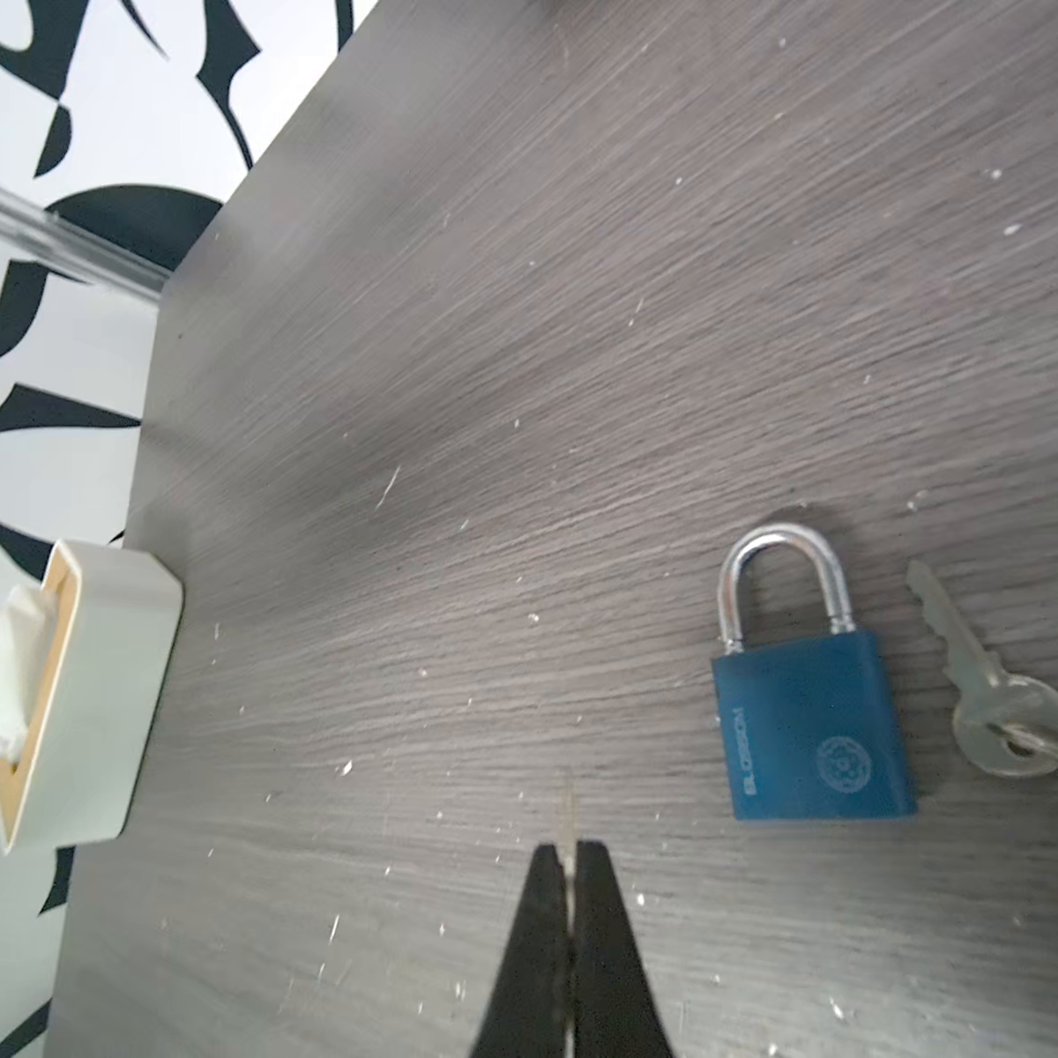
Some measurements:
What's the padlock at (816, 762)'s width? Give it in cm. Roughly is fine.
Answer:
4
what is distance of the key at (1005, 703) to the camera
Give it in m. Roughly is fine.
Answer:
0.11
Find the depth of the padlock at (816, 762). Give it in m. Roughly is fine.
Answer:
0.12
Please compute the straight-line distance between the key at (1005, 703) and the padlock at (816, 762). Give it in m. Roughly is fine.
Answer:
0.04
